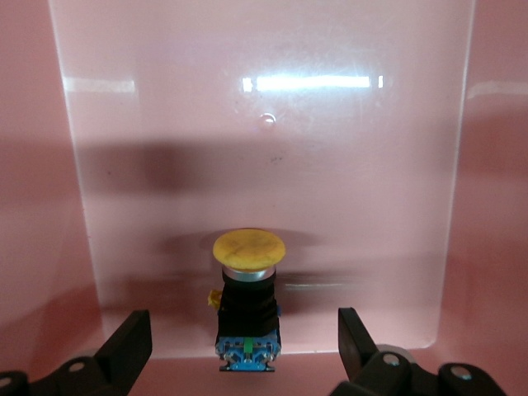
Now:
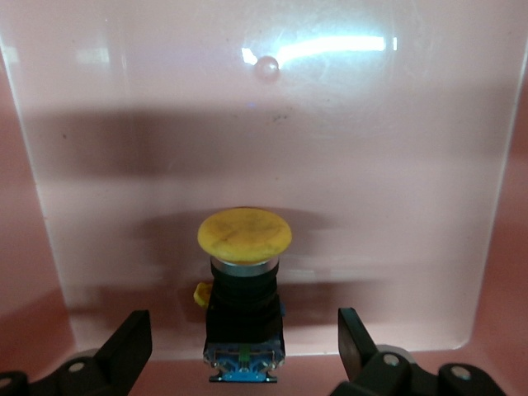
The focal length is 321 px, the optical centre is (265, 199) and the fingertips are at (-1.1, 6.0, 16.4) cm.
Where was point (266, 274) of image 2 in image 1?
[266, 280]
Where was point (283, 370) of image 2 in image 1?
[280, 361]
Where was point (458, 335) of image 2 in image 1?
[426, 335]
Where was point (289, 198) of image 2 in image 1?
[284, 221]
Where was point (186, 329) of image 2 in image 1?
[202, 326]
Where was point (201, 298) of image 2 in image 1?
[214, 301]
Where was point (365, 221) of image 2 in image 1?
[345, 238]
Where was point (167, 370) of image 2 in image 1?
[184, 360]
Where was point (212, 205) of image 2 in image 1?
[224, 226]
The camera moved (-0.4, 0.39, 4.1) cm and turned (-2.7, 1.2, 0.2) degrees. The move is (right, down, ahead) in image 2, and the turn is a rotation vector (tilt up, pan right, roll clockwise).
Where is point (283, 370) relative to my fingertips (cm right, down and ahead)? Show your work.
Match in image 1: (280, 361)
Lens distortion: small
With the camera's turn undone = (280, 361) rotated by (2.7, -1.2, -0.2) degrees = (274, 342)
Parallax in y = 342 - 370 = -28 px
Pixels from centre = 342 - 199 = 143 px
Depth = (focal length × move down - pixels from centre × move ahead) / parallax = (321 × 0.39 - 143 × 4.1) / (-28) = (125.19 - 586.3) / (-28) = -461.11 / (-28) = 16.5 cm
Right of the camera = (x - centre x) × depth / focal length = (283 - 265) × 16.5 / 321 = 0.9 cm
Down from the camera = (y - centre y) × depth / focal length = (370 - 199) × 16.5 / 321 = 8.8 cm
Offset = (right, down, depth) - fingertips = (0.9, 8.8, 16.5) - (-1.1, 6.0, 16.4) = (2.0, 2.8, 0.1) cm
Would closing now pinch that exact spot? no
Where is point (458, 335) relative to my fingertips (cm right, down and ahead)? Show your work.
Match in image 1: (426, 335)
Lens distortion: small
With the camera's turn undone = (426, 335) rotated by (2.7, -1.2, -0.2) degrees = (415, 316)
Parallax in x = 415 - 458 = -43 px
Pixels from centre = 415 - 265 = 150 px
Depth = (focal length × move right - pixels from centre × move ahead) / parallax = (321 × (-0.4) - 150 × 4.1) / (-43) = (-128.4 - 615) / (-43) = -743.4 / (-43) = 17.3 cm
Right of the camera = (x - centre x) × depth / focal length = (458 - 265) × 17.3 / 321 = 10.4 cm
Down from the camera = (y - centre y) × depth / focal length = (335 - 199) × 17.3 / 321 = 7.3 cm
Offset = (right, down, depth) - fingertips = (10.4, 7.3, 17.3) - (-1.1, 6.0, 16.4) = (11.5, 1.3, 0.9) cm
Would closing now pinch that exact spot? no
